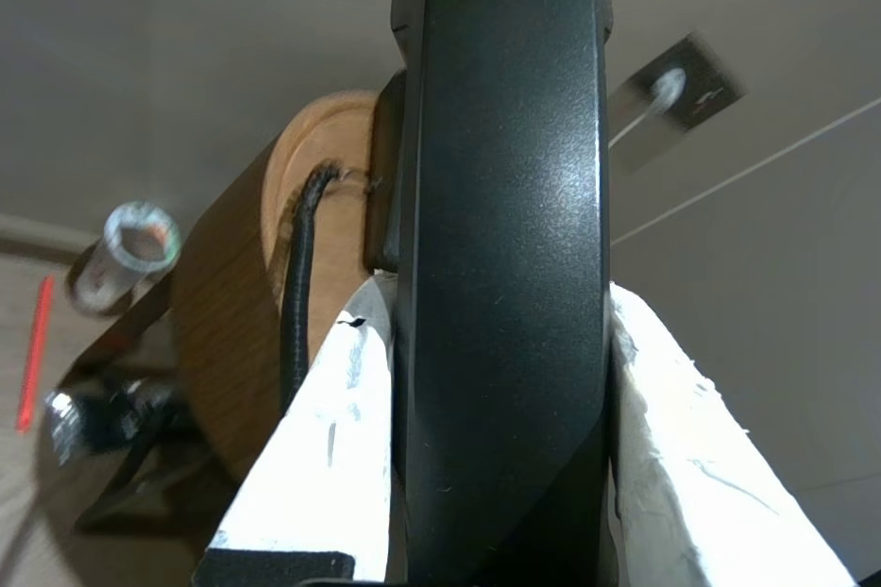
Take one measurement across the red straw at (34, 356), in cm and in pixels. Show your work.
Actual size ≈ 23.5 cm
Opposite edges: (22, 433), (48, 276)
Size in pixels = sqrt((48 - 22)^2 + (433 - 276)^2) = 159 px
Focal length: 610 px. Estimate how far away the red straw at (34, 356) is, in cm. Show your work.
Distance = focal length * actual size / size in pixels = 610 * 23.5 / 159 = 90.2 cm
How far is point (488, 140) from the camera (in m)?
0.097
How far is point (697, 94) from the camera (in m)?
0.828
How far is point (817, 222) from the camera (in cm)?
95.5
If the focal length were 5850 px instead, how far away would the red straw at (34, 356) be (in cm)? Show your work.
Distance = focal length * actual size / size in pixels = 5850 * 23.5 / 159 = 864.6 cm
